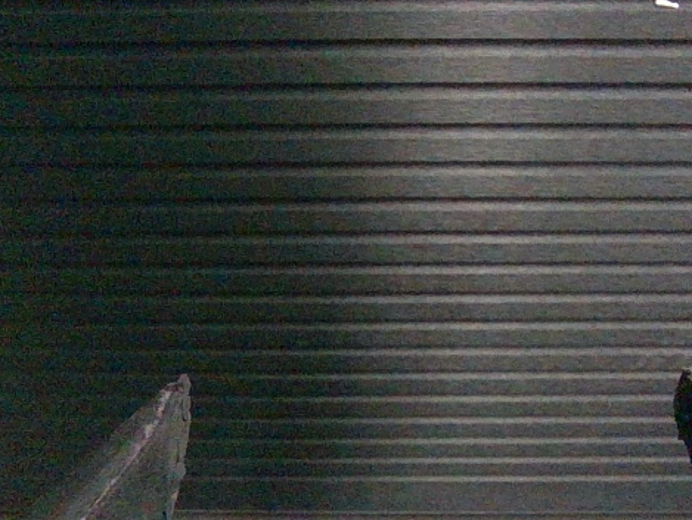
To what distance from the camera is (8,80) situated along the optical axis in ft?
1.129

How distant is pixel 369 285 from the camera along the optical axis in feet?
1.297

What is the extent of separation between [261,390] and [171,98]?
0.723 feet

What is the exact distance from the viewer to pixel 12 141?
0.362 meters

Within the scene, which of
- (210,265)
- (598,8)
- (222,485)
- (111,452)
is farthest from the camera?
(222,485)

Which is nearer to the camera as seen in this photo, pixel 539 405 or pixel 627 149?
pixel 627 149

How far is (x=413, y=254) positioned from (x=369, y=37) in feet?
0.446

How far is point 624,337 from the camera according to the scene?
1.330 ft

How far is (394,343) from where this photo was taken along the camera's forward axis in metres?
0.421

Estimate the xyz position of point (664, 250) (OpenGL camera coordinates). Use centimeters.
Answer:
(20.6, 0.6, -37.3)

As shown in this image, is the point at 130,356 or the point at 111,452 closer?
the point at 111,452

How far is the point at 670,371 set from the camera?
422 mm

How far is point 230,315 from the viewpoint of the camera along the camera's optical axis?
1.329ft

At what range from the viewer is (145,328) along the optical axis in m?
0.414

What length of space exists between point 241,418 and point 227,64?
26.6 centimetres

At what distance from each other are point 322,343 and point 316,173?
12.6 cm

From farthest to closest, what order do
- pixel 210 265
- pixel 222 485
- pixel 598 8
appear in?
pixel 222 485 > pixel 210 265 > pixel 598 8

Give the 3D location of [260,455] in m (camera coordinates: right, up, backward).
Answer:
(-0.068, -0.157, -0.476)

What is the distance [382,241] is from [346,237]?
0.024 m

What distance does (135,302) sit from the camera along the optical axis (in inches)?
15.85

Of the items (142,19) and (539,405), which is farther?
(539,405)

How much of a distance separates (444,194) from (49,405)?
33.1 centimetres

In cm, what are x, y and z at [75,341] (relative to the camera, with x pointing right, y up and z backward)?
(-18.9, -5.7, -42.2)
